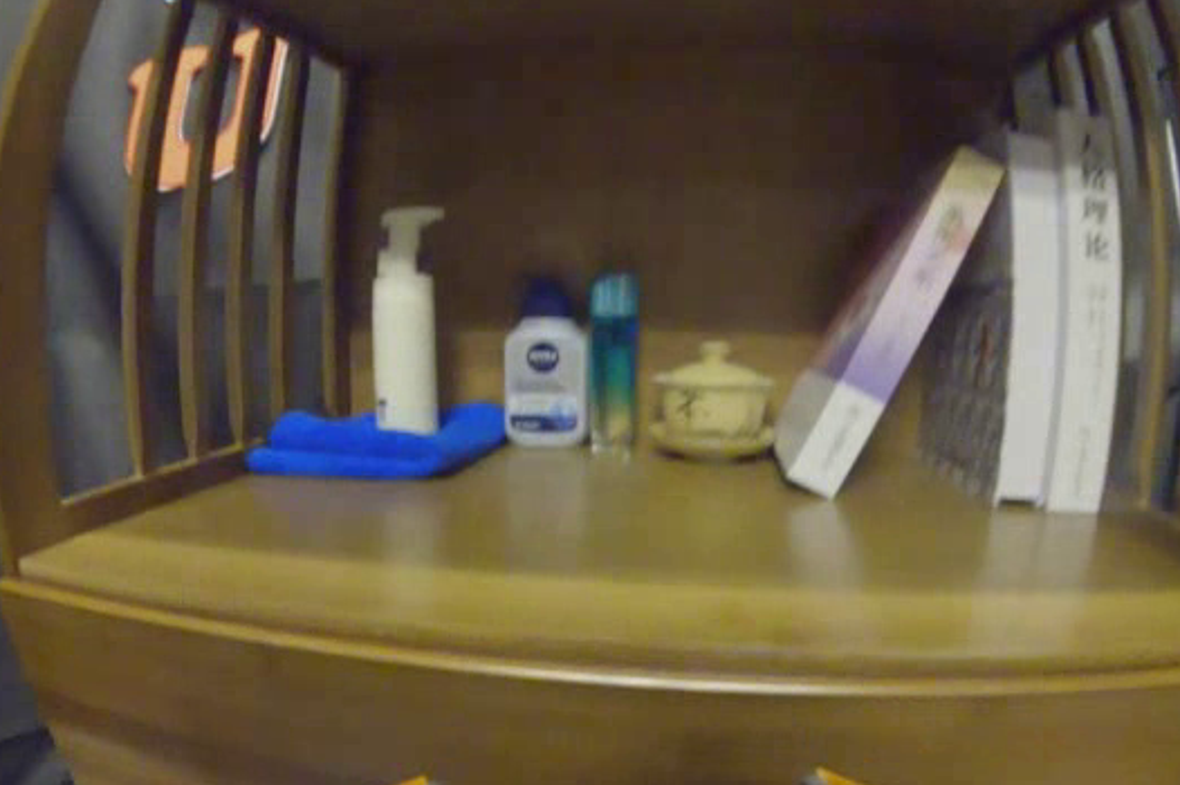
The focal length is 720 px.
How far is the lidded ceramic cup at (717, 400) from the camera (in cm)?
47.2
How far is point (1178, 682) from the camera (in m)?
0.176
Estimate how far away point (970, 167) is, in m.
0.329
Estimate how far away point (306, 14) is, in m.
0.356
